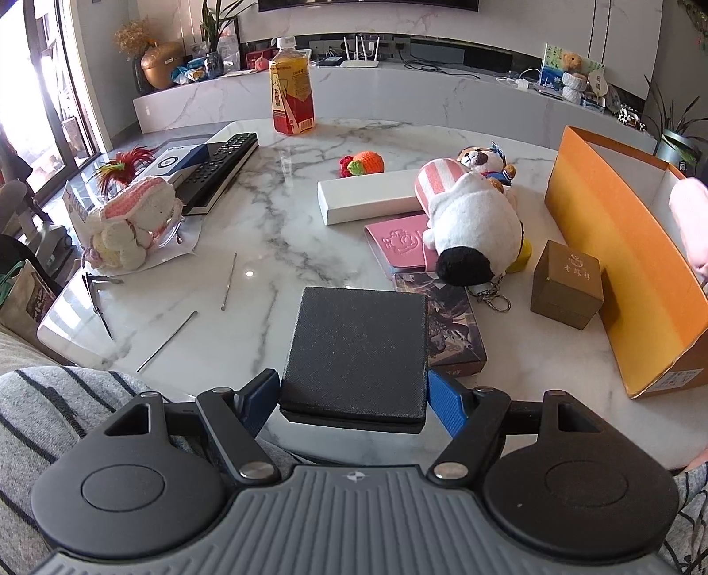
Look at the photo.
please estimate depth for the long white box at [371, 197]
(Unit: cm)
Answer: 33.1
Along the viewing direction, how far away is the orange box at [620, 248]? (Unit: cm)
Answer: 21.7
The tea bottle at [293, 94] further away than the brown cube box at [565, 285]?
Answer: Yes.
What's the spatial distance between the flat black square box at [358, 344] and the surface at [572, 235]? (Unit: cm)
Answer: 30.3
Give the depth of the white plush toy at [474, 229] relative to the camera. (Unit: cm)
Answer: 22.4
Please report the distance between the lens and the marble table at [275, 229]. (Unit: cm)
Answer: 34.4
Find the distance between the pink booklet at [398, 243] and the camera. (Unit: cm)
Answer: 29.4
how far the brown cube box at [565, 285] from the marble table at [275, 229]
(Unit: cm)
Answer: 28.7
